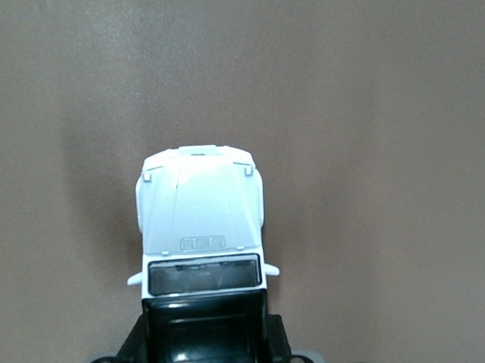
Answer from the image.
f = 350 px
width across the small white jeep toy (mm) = 49
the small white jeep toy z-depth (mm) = 135
